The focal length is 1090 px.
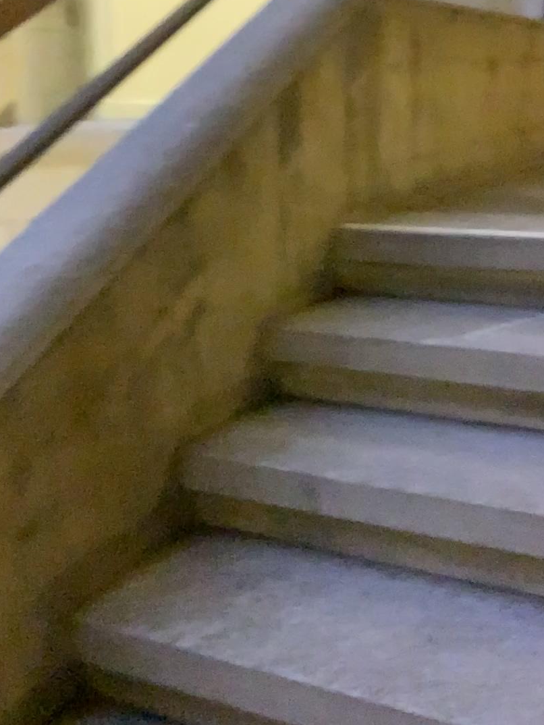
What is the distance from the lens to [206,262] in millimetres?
1935

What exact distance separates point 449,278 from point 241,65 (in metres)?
0.62

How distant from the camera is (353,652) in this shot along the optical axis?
4.97 ft

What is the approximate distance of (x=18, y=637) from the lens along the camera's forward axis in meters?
1.57

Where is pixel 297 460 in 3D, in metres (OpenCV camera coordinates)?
(0.04, 0.16, 1.84)

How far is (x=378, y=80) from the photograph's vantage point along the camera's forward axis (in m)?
2.51

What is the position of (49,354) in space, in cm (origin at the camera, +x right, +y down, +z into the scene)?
(-32, -1, 158)

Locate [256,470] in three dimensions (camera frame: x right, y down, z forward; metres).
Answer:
(-0.03, 0.18, 1.85)

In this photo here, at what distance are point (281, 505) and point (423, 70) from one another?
4.61ft

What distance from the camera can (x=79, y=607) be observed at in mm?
1664

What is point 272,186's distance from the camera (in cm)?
211

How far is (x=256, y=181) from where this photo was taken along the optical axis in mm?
2061

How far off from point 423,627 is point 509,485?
266 millimetres

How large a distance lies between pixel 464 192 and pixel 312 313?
1.06 metres

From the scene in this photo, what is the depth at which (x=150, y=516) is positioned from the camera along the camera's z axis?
185 cm

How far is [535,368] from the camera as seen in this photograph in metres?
1.90
